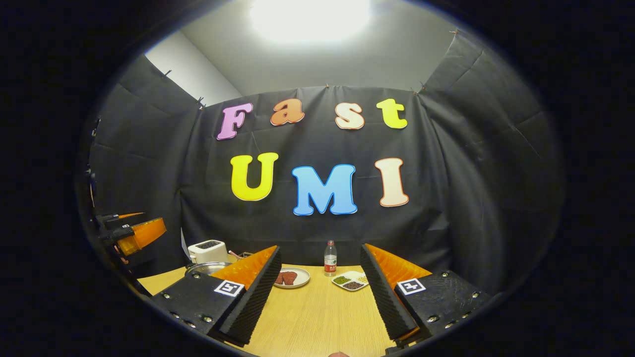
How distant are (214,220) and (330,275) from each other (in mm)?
827

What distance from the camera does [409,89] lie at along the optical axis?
3.546 feet

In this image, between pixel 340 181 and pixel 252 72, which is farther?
pixel 252 72

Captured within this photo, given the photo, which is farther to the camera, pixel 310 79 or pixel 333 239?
pixel 310 79

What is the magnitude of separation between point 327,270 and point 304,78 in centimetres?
283.0

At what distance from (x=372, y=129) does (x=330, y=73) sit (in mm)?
1923

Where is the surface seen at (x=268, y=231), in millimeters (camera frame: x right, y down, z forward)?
(-294, 325, 859)

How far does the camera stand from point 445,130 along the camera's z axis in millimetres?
726

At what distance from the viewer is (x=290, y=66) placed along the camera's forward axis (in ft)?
5.92

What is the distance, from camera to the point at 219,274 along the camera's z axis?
3.09 inches

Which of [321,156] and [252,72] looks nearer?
[321,156]

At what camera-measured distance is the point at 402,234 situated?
2.470 ft

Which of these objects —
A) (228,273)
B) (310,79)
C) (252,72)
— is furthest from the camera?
(310,79)

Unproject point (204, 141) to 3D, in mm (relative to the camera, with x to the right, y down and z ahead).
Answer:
(-879, -360, 955)

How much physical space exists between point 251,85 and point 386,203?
2833mm

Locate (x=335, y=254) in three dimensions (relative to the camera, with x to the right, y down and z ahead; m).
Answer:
(0.079, 0.387, 0.685)

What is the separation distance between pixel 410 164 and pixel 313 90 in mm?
929

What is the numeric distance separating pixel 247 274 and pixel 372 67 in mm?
2808

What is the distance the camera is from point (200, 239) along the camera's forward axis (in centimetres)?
83.0

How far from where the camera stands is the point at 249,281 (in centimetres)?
7.9

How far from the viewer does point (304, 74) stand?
1993 mm

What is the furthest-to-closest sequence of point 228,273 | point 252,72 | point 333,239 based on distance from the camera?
point 252,72, point 333,239, point 228,273

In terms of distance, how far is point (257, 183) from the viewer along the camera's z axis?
91.6 centimetres
